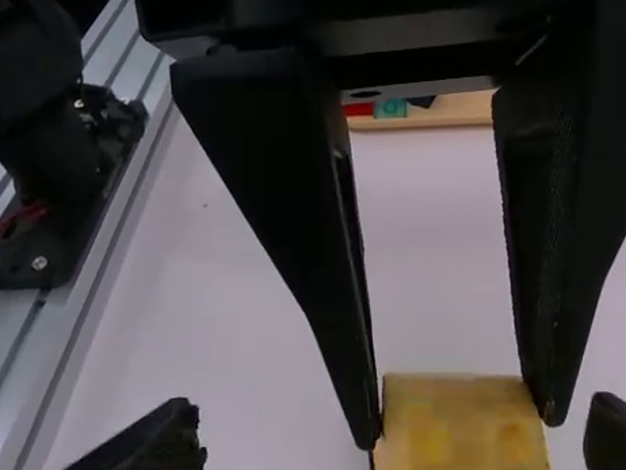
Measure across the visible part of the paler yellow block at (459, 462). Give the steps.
Physical size: about 3.2 cm
Edge pixels: (376, 462), (548, 462)
Size in pixels = 548 - 376 = 172 px
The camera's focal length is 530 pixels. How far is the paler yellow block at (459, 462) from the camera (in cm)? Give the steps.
Distance = focal length * physical size / size in pixels = 530 * 3.2 / 172 = 9.9 cm
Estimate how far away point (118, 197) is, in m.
0.42
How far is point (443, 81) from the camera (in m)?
0.12
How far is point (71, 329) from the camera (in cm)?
35.2
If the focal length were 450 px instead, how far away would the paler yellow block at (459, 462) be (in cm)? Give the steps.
Distance = focal length * physical size / size in pixels = 450 * 3.2 / 172 = 8.4 cm
